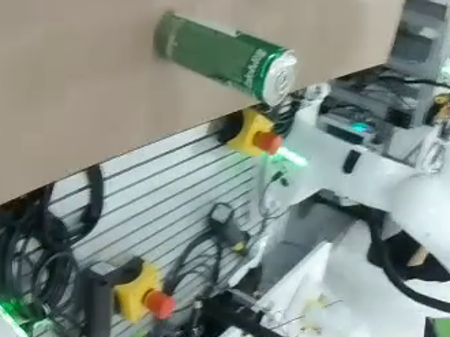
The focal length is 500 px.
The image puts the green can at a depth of 40.7 centimetres.
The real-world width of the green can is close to 4.7 centimetres.
